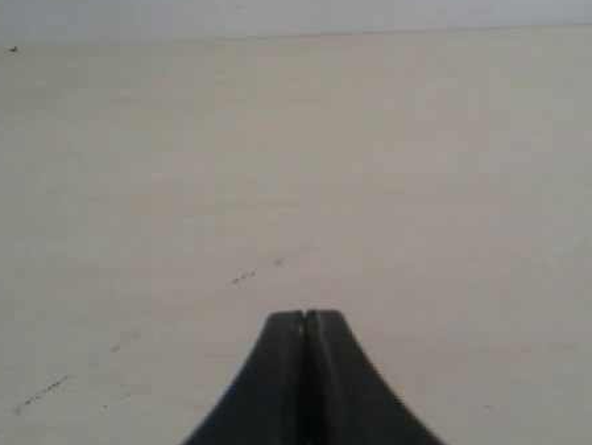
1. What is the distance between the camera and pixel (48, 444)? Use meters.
About 0.307 m.
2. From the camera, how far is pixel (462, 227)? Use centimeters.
41.8 cm.
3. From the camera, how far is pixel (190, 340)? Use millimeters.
That's 352 mm.
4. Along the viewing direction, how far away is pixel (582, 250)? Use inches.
Approximately 15.7 in.
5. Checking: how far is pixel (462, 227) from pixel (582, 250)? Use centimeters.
approx 7.1 cm
